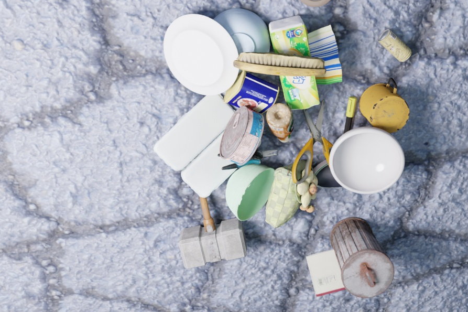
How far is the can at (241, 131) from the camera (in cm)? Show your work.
Edges: (253, 111), (230, 161)
Real span ≈ 12.6 cm
Span in the image = sqrt((253 - 230)^2 + (161 - 111)^2) = 55 px
Focal length ≈ 480 px
Distance from the camera = focal length * real span / span in the image = 480 * 12.6 / 55 = 110.0 cm
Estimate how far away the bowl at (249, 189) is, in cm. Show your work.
Edges: (249, 164), (248, 219)
Real span ≈ 13.7 cm
Span in the image = sqrt((249 - 248)^2 + (219 - 164)^2) = 55 px
Distance from the camera = focal length * real span / span in the image = 480 * 13.7 / 55 = 119.6 cm
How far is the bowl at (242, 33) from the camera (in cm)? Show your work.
Edges: (231, 8), (262, 52)
Real span ≈ 12.2 cm
Span in the image = sqrt((262 - 231)^2 + (52 - 8)^2) = 54 px
Distance from the camera = focal length * real span / span in the image = 480 * 12.2 / 54 = 108.4 cm
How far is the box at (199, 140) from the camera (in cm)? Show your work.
Edges: (173, 170), (234, 110)
Real span ≈ 20.5 cm
Span in the image = sqrt((234 - 173)^2 + (170 - 110)^2) = 86 px
Distance from the camera = focal length * real span / span in the image = 480 * 20.5 / 86 = 114.4 cm
